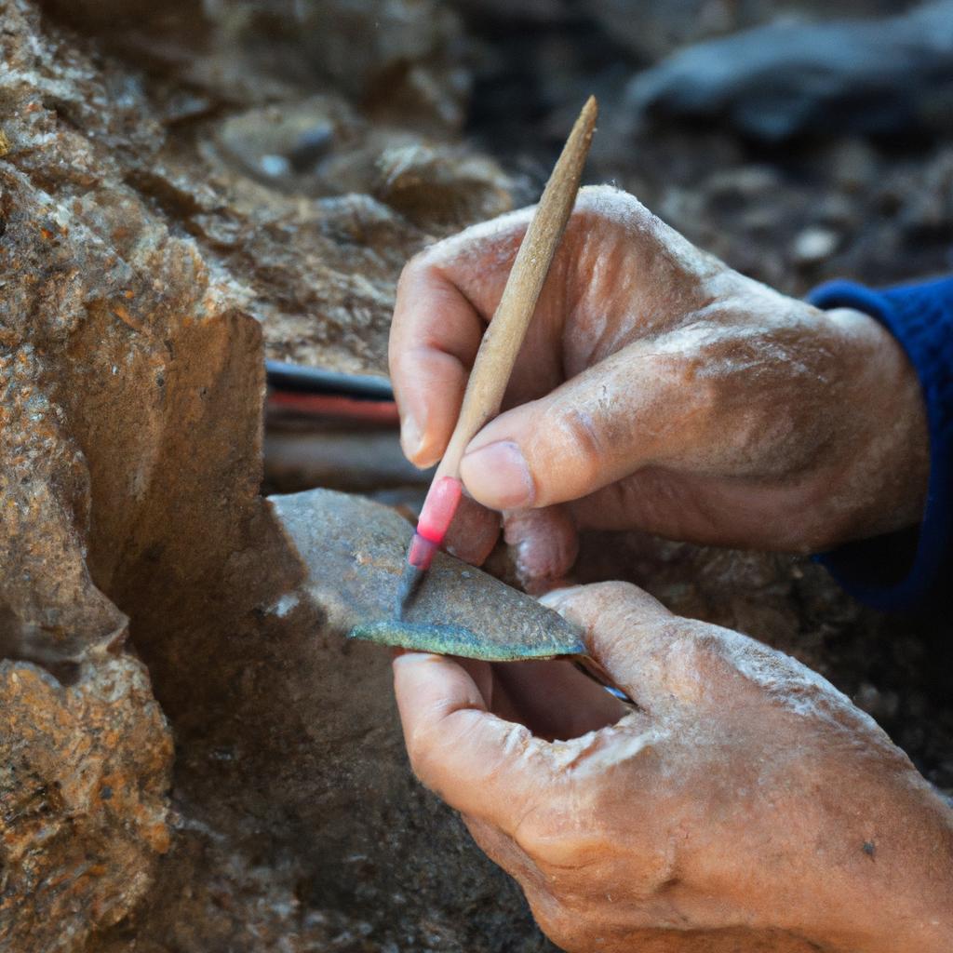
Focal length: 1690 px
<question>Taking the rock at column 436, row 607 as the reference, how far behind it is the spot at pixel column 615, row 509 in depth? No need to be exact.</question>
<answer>~10 cm</answer>
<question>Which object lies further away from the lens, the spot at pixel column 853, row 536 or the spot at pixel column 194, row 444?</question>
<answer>the spot at pixel column 853, row 536</answer>
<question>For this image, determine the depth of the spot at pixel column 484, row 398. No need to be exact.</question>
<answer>~46 cm</answer>
